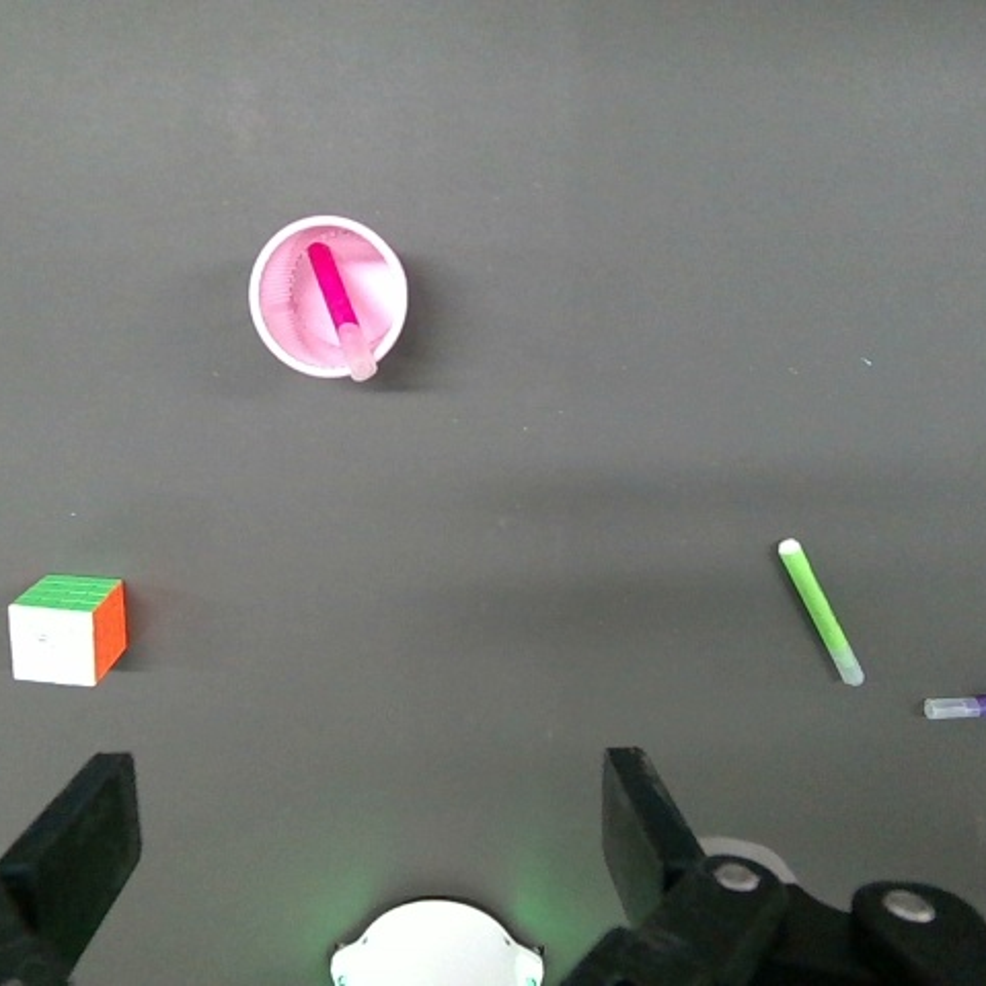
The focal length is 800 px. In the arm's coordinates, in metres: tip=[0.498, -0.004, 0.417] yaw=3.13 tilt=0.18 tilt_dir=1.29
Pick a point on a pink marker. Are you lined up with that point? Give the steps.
Pink marker: pixel (356, 348)
Going straight down, the gripper lands at: (436, 433)
Offset right in the image: about -0.042 m
Offset up in the image: about 0.069 m
Image right, in the arm's axes = (cos(yaw), sin(yaw)) = (cos(3.13), sin(3.13)) = (-1.000, 0.012)
Image up, in the arm's axes = (-sin(yaw), cos(yaw)) = (-0.012, -1.000)
Move = offset right * image right + offset up * image up = -0.042 * (-1.000, 0.012) + 0.069 * (-0.012, -1.000) = (0.041, -0.070) m
Goal = tip + move = (0.498, -0.004) + (0.041, -0.070) = (0.539, -0.074) m
Distance to move = sqrt(0.041^2 + (-0.070)^2) = 0.081 m
Lined up (within 0.02 m)? 0.081 >= 0.02, so no
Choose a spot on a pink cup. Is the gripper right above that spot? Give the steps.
Pink cup: pixel (286, 302)
Going straight down, the gripper lands at: (436, 433)
Offset right in the image: about -0.093 m
Offset up in the image: about 0.094 m
Image right, in the arm's axes = (cos(yaw), sin(yaw)) = (cos(3.13), sin(3.13)) = (-1.000, 0.012)
Image up, in the arm's axes = (-sin(yaw), cos(yaw)) = (-0.012, -1.000)
Move = offset right * image right + offset up * image up = -0.093 * (-1.000, 0.012) + 0.094 * (-0.012, -1.000) = (0.092, -0.095) m
Goal = tip + move = (0.498, -0.004) + (0.092, -0.095) = (0.590, -0.099) m
Distance to move = sqrt(0.092^2 + (-0.095)^2) = 0.132 m
Lined up (within 0.02 m)? 0.132 >= 0.02, so no
